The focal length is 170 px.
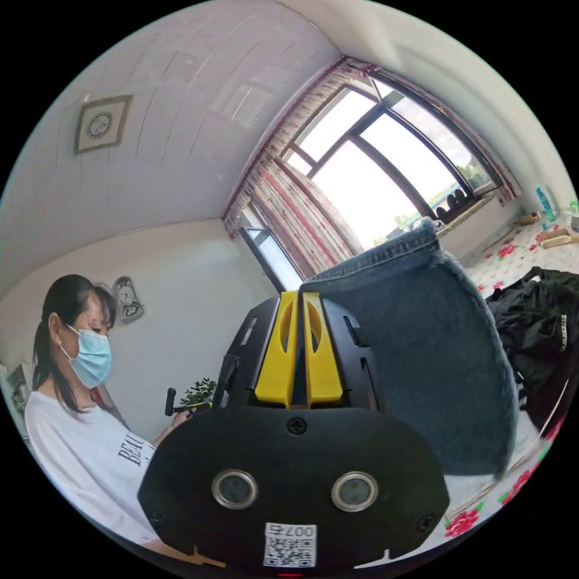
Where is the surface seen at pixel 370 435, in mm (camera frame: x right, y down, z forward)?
(27, 45, 39)

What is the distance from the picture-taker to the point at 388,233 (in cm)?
188.5

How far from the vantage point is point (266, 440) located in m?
0.04

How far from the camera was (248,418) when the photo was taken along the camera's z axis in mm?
46

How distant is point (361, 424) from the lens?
0.139ft

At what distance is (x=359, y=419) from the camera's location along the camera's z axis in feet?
0.14

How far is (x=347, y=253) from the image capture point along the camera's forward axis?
2.06m

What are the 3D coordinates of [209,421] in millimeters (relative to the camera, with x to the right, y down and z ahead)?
(-26, 42, 44)

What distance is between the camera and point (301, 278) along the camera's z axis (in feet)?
8.23

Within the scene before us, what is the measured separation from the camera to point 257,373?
6.6 centimetres

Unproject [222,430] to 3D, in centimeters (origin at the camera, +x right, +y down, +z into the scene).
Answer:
(-2.1, 4.3, 4.2)

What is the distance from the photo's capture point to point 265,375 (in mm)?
66
